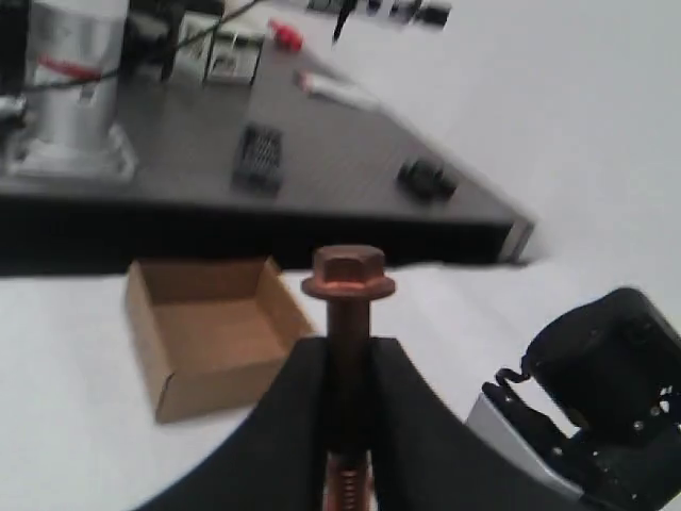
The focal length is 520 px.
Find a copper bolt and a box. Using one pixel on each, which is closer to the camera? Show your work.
Copper bolt: at (348, 277), depth ≈ 10.7 cm
Box: at (218, 327), depth ≈ 52.6 cm
Compare the depths: 10.7 < 52.6
Closer to the camera: copper bolt
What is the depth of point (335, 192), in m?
0.78
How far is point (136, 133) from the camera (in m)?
0.71
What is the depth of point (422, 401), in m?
0.09
